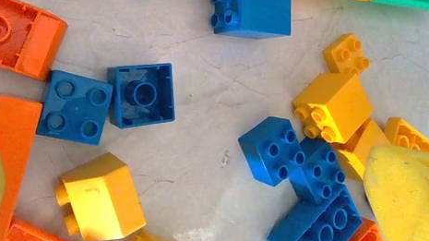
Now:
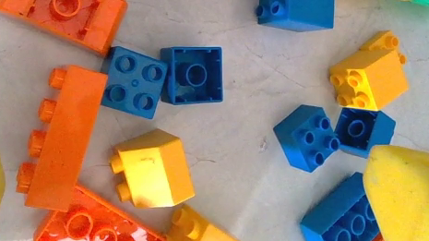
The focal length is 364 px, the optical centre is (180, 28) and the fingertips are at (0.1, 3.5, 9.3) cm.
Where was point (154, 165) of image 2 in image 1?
[100, 196]
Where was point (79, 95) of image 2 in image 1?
[11, 127]
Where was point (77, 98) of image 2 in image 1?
[9, 130]
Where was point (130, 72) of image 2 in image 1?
[70, 97]
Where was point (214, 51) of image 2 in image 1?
[163, 68]
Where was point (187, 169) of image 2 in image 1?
[137, 197]
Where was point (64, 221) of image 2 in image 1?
out of view
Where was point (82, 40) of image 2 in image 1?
[14, 66]
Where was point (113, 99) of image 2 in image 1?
[52, 127]
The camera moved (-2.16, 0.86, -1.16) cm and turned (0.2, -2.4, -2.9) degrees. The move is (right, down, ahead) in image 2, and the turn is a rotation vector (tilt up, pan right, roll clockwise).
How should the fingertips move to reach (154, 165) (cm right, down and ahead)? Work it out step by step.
In image 1: (100, 196)
Lens distortion: small
Without the rotation = (100, 196) rotated by (-0.2, 2.4, 2.9) degrees = (107, 192)
Disparity in x = 107 - 154 = -47 px
Pixels from centre = 107 - 180 = -73 px
Depth = (focal length × move right - pixels from centre × move ahead) / disparity = (364 × (-2.16) - (-73) × (-1.16)) / (-47) = (-786.24 - 84.68) / (-47) = -870.92 / (-47) = 18.5 cm
Right of the camera = (x - centre x) × depth / focal length = (154 - 180) × 18.5 / 364 = -1.3 cm
Down from the camera = (y - centre y) × depth / focal length = (165 - 28) × 18.5 / 364 = 7.0 cm
Offset = (right, down, depth) - fingertips = (-1.3, 7.0, 18.5) - (0.1, 3.5, 9.3) = (-1.4, 3.5, 9.2) cm
Between the fingers? no
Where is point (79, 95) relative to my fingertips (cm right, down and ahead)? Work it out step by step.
In image 1: (11, 127)
Lens distortion: small
Without the rotation = (11, 127) rotated by (-0.2, 2.4, 2.9) degrees = (24, 118)
Disparity in x = 24 - 79 = -55 px
Pixels from centre = 24 - 180 = -156 px
Depth = (focal length × move right - pixels from centre × move ahead) / disparity = (364 × (-2.16) - (-156) × (-1.16)) / (-55) = (-786.24 - 180.96) / (-55) = -967.2 / (-55) = 17.6 cm
Right of the camera = (x - centre x) × depth / focal length = (79 - 180) × 17.6 / 364 = -4.9 cm
Down from the camera = (y - centre y) × depth / focal length = (95 - 28) × 17.6 / 364 = 3.2 cm
Offset = (right, down, depth) - fingertips = (-4.9, 3.2, 17.6) - (0.1, 3.5, 9.3) = (-5.0, -0.3, 8.3) cm
Between the fingers? no
